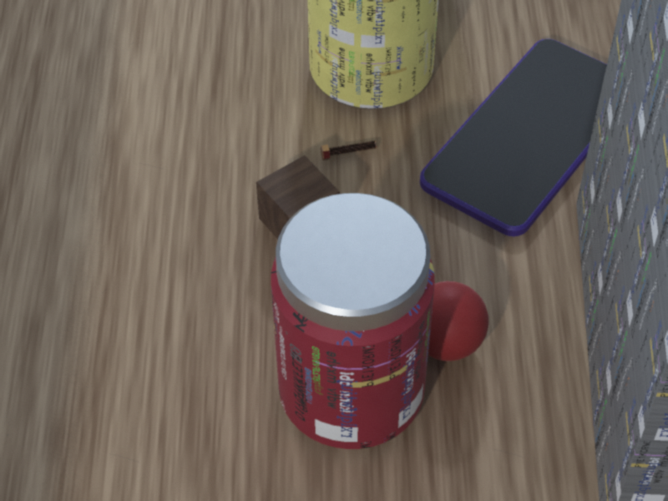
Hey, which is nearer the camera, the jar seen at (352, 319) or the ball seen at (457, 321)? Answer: The jar.
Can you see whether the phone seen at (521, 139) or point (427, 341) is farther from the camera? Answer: The phone seen at (521, 139).
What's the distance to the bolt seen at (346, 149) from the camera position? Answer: Around 75.7cm.
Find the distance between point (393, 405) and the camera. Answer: Around 61.9cm.
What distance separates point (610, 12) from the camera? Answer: Around 83.1cm.
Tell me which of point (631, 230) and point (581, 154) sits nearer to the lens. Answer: Point (631, 230).
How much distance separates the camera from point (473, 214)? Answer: Around 72.9cm.
